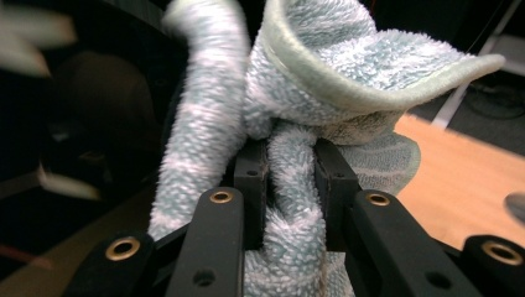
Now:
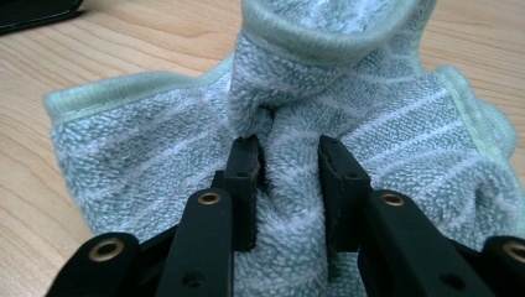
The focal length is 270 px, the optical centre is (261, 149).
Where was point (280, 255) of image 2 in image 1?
moved
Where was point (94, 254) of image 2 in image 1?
on the gripper
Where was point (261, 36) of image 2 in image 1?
moved
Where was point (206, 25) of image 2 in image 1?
out of view
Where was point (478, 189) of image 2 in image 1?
out of view
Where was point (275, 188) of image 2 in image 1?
moved
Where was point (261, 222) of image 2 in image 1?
moved
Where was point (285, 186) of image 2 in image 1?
moved
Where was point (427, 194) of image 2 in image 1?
out of view
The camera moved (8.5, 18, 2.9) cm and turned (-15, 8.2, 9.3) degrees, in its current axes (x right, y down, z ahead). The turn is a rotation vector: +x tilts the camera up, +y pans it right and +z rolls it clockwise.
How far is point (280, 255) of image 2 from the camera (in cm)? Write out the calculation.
Same point in image 1: it moved, so can't triangulate
Estimated depth ≈ 7.7 cm
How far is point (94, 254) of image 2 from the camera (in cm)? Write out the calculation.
Same point in image 1: it moves with the camera, so can't triangulate
Estimated depth ≈ 5.7 cm
